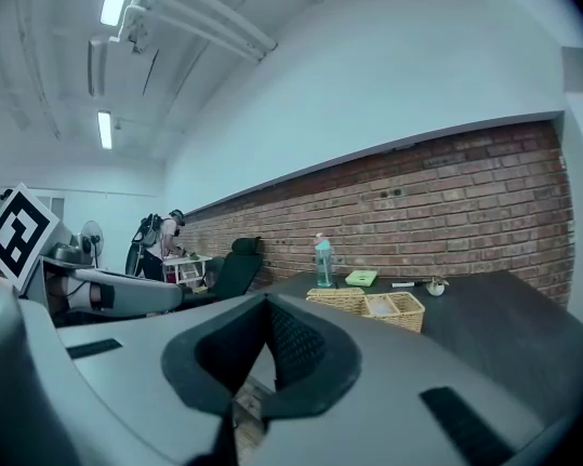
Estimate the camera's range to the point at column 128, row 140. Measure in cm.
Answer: 223.2cm.
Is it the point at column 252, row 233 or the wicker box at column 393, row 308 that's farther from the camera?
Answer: The farther one is the point at column 252, row 233.
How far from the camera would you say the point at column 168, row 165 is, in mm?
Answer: About 3206mm.
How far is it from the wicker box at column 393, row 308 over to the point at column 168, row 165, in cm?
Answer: It comes to 474.8cm.
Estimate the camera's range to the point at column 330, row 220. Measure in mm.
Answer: I'd say 1046mm.
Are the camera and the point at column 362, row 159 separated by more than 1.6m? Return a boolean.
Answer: False
